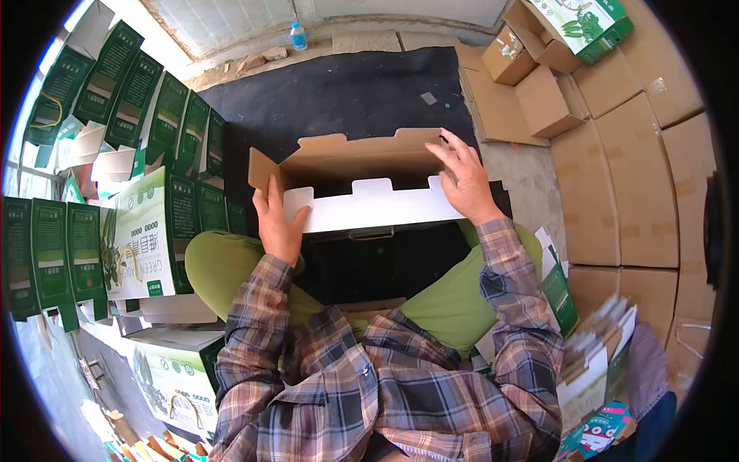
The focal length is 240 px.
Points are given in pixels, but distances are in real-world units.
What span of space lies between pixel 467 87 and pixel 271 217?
890 mm

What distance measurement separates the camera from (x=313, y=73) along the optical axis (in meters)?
0.784

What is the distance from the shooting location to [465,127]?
820 mm

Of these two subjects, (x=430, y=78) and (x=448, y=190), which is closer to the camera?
(x=448, y=190)

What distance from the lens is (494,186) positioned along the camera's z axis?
31.91 inches

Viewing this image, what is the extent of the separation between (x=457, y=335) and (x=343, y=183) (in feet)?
1.164

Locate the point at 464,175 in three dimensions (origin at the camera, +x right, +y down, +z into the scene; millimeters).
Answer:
(151, -80, 321)

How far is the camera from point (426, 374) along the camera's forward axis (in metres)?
0.232

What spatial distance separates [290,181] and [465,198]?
31.4 centimetres

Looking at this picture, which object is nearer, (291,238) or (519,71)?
(291,238)

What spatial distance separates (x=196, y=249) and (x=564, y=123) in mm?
1219

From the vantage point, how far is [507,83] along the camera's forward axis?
738mm

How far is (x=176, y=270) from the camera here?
1.169ft

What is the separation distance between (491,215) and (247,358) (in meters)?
0.421

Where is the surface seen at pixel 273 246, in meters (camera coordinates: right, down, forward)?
(-0.143, 0.027, 0.356)

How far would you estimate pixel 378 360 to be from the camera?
28.2 cm

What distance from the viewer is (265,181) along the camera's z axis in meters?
0.363

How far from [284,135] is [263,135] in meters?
0.088

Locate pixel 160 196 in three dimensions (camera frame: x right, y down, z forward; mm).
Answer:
(-415, -69, 348)

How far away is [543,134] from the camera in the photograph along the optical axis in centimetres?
74.3
